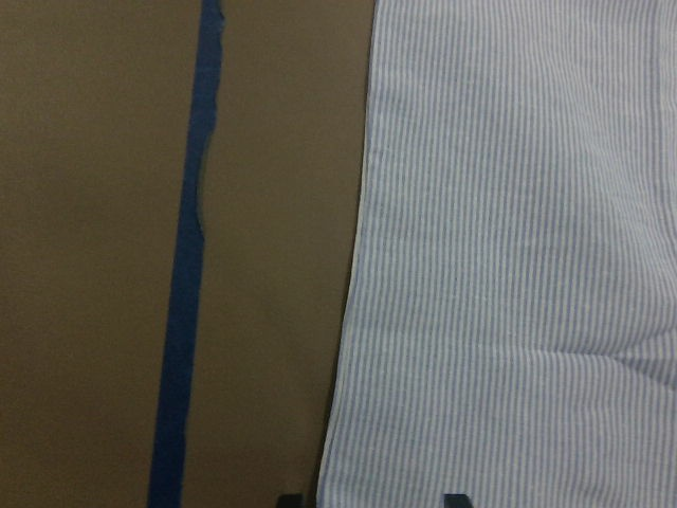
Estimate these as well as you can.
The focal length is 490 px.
Distance, the surface at 548,491 to the surface at 181,228, in inches? Return JSON.
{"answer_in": 6.1}
Distance, the surface at 88,291 to the surface at 101,459, in inches? Return JSON.
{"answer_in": 2.1}
Distance, the surface at 292,349 to the surface at 218,95, in inches? Return JSON.
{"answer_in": 3.9}
